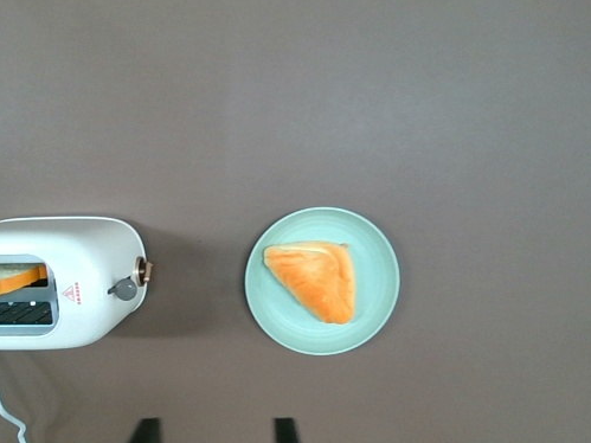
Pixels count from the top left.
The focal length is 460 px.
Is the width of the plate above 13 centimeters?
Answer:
yes
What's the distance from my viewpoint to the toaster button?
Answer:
49 centimeters
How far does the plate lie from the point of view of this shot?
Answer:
60 centimeters
